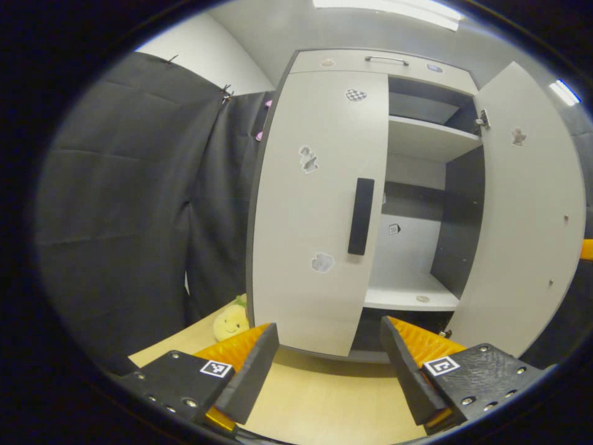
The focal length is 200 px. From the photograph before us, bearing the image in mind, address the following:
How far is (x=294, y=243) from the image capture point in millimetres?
397

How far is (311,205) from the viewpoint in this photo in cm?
38.2

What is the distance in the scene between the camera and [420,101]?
0.395 meters

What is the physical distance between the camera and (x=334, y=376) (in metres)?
0.424

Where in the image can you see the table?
[328,402]

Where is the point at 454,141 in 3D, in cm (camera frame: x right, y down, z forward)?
(38.5, -24.0, 33.9)

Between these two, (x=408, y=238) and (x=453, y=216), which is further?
(x=408, y=238)

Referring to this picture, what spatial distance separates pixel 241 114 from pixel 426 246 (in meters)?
1.254

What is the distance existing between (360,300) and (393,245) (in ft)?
1.089

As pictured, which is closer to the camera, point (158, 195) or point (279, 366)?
point (279, 366)

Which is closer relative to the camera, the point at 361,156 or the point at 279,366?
the point at 361,156

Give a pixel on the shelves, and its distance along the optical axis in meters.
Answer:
(427, 138), 0.383 meters

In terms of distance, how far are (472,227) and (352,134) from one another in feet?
1.249

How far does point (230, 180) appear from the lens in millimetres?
1022

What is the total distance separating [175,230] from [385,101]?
1069 mm

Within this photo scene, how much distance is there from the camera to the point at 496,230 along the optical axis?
232 millimetres

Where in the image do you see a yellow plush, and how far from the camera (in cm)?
[230,321], 53.3 cm

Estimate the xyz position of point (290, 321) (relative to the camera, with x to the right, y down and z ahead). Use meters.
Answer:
(-0.022, 0.262, 0.414)

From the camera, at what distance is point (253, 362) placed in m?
0.085

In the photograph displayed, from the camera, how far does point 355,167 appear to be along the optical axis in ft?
1.155
